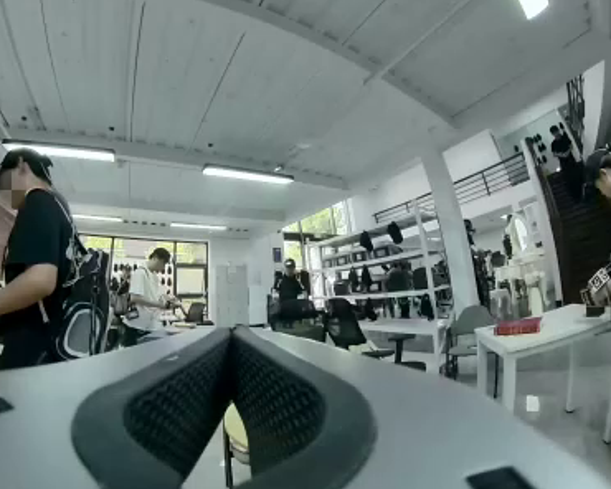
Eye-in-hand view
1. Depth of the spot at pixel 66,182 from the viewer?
~2.78 m
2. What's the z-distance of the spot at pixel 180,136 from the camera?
~2.42 m
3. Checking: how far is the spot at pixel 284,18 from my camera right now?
~1.30 m
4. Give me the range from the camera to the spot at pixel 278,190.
~4.41 m
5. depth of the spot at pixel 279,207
~5.35 m
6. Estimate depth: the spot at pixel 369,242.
~3.36 m
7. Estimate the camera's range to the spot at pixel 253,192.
~4.36 m
